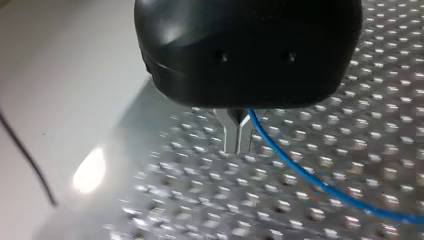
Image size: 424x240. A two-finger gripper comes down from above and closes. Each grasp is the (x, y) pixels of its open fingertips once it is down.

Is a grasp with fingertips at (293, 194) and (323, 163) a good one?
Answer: Yes

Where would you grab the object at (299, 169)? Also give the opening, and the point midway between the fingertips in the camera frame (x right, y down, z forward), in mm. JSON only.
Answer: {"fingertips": [[296, 193], [318, 163]], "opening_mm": 28, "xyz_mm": [60, 32, 200]}

